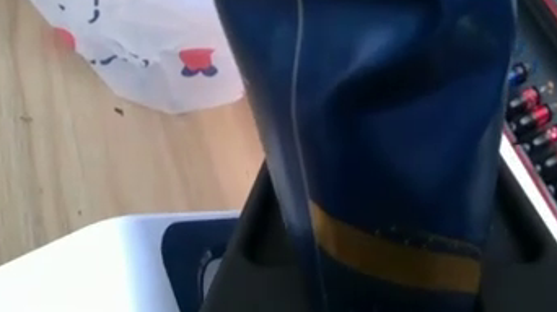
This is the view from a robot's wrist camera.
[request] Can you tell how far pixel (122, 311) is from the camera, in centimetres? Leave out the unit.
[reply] 12.6
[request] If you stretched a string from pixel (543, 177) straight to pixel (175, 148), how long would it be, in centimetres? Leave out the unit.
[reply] 172.1
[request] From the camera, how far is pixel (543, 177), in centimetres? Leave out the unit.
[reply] 174.4
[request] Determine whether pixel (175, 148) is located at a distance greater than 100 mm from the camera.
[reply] Yes.
